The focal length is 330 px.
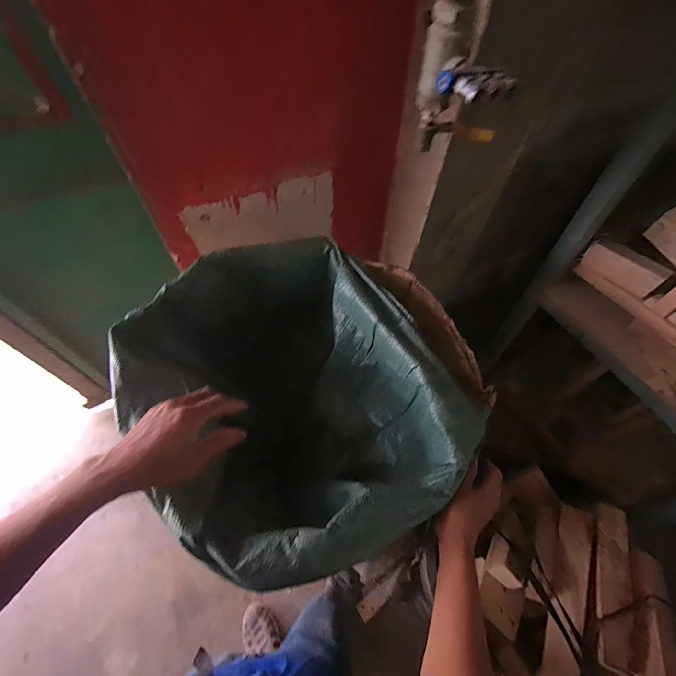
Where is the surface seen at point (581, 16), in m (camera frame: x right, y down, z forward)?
(0.361, -0.477, 0.495)

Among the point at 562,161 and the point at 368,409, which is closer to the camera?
the point at 368,409

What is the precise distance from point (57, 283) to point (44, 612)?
1100 mm

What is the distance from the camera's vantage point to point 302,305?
81.0 centimetres

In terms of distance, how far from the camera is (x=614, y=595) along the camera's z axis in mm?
733

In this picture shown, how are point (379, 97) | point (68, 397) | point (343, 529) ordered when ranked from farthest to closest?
point (68, 397) > point (379, 97) > point (343, 529)

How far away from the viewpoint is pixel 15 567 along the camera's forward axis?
0.309 m

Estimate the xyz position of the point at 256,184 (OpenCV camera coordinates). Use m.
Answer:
(-0.202, -0.382, 0.830)

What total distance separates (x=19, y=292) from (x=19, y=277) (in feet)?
0.203

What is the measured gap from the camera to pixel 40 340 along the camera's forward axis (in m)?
1.259

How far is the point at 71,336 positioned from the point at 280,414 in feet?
3.232

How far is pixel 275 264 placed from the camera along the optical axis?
0.729m

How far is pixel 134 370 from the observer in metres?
0.553

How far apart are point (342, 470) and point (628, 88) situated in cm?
145.4

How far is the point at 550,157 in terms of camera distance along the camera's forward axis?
1.265 meters

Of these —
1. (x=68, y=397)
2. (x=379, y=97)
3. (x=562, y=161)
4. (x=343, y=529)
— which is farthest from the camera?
(x=68, y=397)

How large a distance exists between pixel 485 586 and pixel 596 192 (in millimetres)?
965

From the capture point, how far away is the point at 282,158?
2.675 feet

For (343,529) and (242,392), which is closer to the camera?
(343,529)

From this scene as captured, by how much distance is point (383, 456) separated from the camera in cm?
68.0

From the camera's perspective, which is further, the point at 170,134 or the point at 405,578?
the point at 405,578

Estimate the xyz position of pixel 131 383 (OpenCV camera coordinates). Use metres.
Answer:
(-0.338, 0.075, 0.547)

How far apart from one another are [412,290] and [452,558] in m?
0.455
